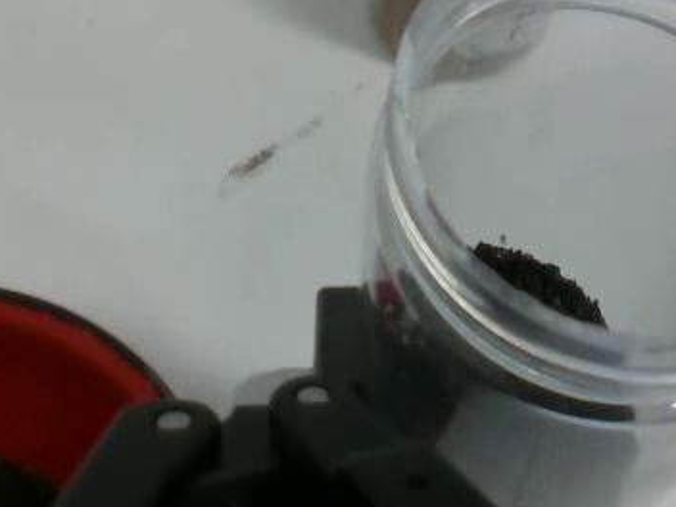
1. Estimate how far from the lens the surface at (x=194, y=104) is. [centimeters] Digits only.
41.8
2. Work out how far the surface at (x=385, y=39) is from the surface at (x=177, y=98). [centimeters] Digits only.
8.1
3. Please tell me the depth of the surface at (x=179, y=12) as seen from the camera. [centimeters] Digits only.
43.3
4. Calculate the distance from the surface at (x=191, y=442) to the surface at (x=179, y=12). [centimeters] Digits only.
32.0
